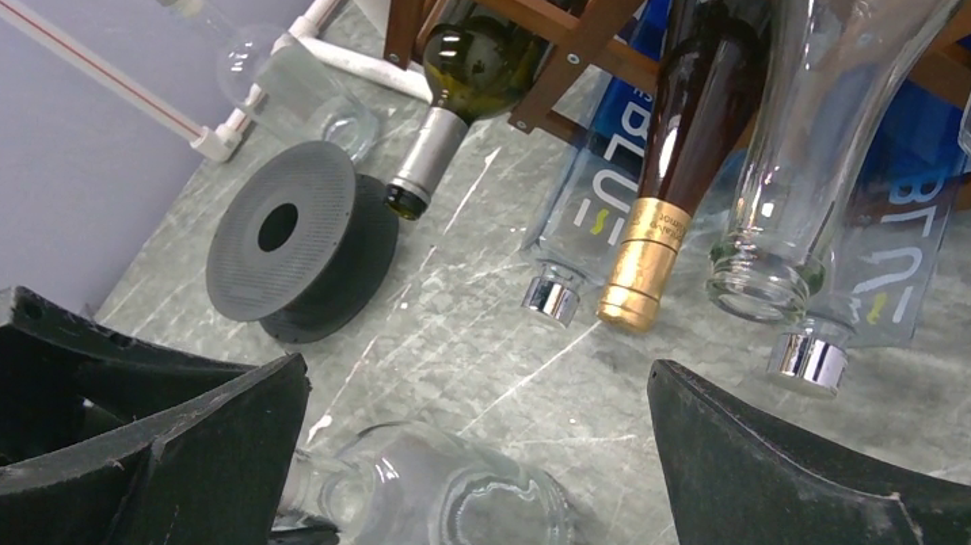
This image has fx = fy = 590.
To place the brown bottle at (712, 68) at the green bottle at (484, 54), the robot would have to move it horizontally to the left in the image.
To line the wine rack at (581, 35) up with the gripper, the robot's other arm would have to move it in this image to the left.
